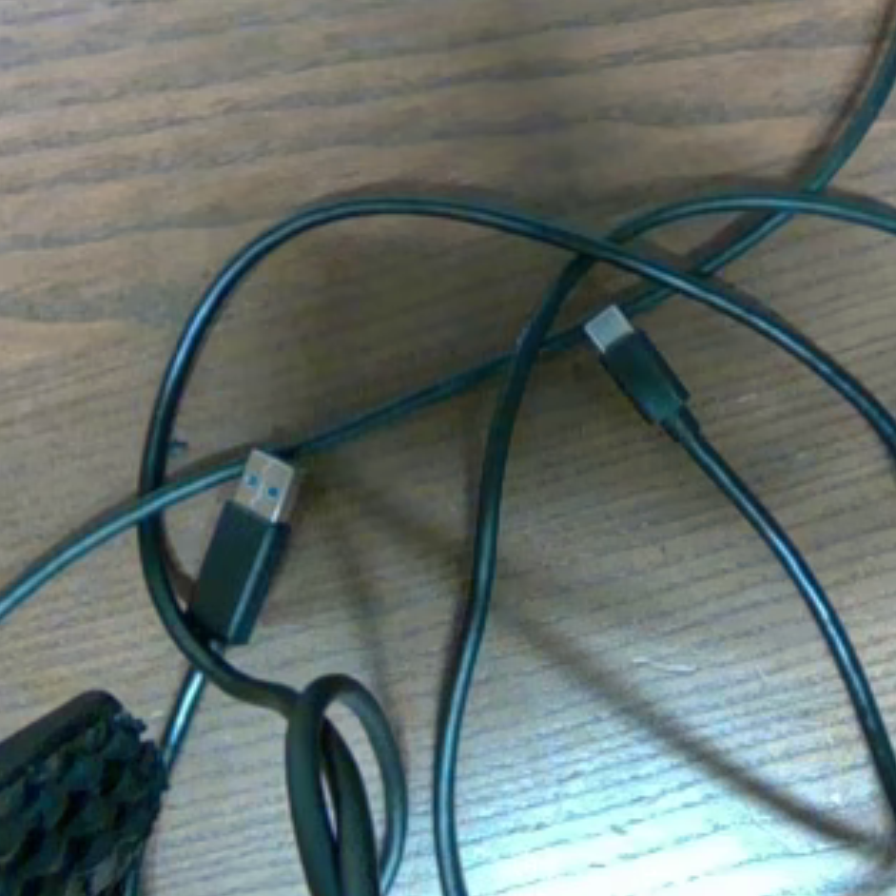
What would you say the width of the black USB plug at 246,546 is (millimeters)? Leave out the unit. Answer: 15
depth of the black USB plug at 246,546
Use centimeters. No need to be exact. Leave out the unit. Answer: 19
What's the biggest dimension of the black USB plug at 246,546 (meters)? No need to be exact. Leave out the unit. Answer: 0.04
